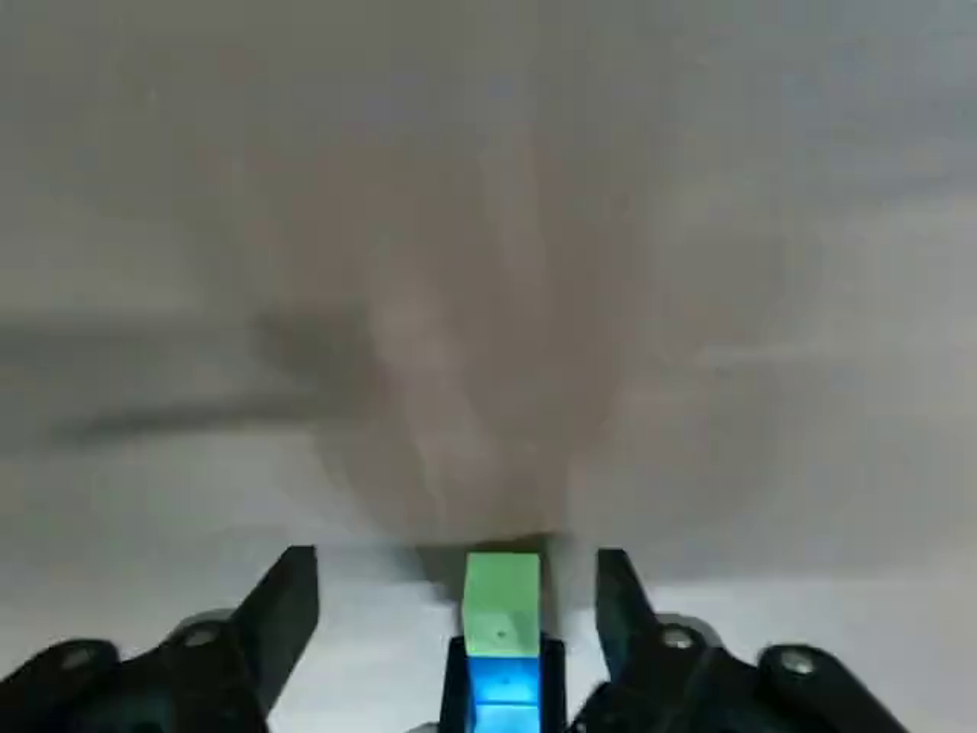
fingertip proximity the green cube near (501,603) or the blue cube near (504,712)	The green cube.
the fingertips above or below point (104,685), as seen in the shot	Above.
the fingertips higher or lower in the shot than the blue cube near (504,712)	Higher.
